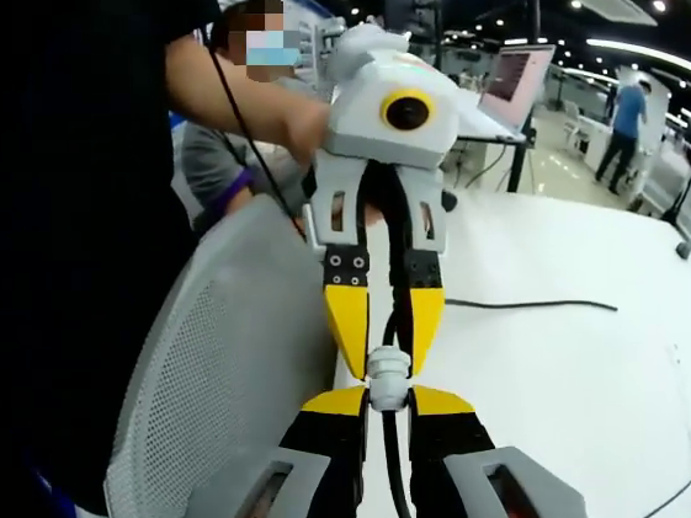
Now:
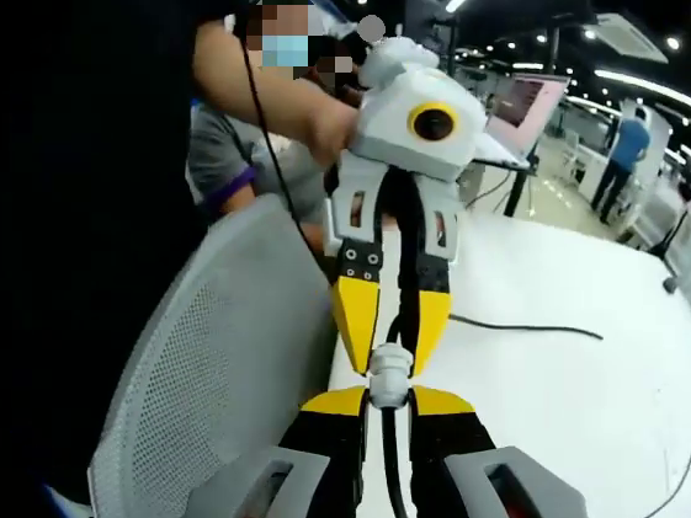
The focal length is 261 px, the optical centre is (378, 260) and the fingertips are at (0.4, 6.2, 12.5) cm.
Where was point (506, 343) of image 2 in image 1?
[514, 322]
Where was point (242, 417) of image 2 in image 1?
[250, 413]
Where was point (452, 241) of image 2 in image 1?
[441, 233]
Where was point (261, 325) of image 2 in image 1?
[264, 322]
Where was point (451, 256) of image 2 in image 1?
[440, 248]
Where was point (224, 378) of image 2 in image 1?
[230, 375]
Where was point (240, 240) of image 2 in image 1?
[234, 244]
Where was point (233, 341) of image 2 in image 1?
[237, 340]
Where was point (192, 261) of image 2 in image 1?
[188, 269]
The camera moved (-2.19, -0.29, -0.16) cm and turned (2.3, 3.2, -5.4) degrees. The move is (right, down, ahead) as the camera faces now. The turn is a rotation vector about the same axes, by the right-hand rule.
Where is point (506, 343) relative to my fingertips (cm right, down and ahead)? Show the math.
Match in image 1: (514, 322)
Lens distortion: too large to triangulate
Estimated depth ≈ 32.0 cm
Right of the camera ≈ 17.9 cm
Down from the camera ≈ 11.6 cm
From the fingertips = (right, down, depth) − fingertips = (17.9, 11.6, 32.0) − (0.4, 6.2, 12.5) = (17.5, 5.4, 19.5) cm
Would closing now pinch that exact spot? no
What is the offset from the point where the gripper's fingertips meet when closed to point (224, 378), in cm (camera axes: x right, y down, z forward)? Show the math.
Match in image 1: (230, 375)
Lens distortion: too large to triangulate
Estimated depth ≈ 19.1 cm
Right of the camera ≈ -14.2 cm
Down from the camera ≈ 10.8 cm
From the fingertips = (right, down, depth) − fingertips = (-14.2, 10.8, 19.1) − (0.4, 6.2, 12.5) = (-14.6, 4.6, 6.6) cm
Would closing now pinch that exact spot? no
